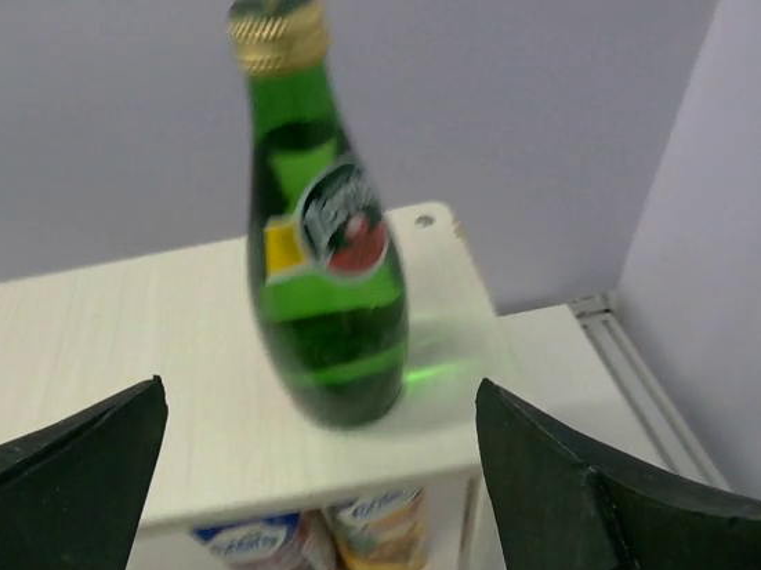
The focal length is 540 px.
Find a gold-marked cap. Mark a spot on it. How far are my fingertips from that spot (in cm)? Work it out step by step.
Where the fingertips would meet: at (317, 395), depth ~ 14.9 cm
Gold-marked cap: at (281, 35), depth ~ 14.8 cm
Ahead = object depth - fingertip depth = 14.8 - 14.9 = -0.1 cm
Right of the fingertips ~ -1.0 cm
Down from the fingertips ~ -9.9 cm
Total distance = sqrt(ahead**2 + right**2 + down**2) = sqrt((-0.1)**2 + (-1.0)**2 + (-9.9)**2) = 10.0 cm
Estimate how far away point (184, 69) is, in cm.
46.6
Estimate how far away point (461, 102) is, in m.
0.53
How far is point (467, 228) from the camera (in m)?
0.65
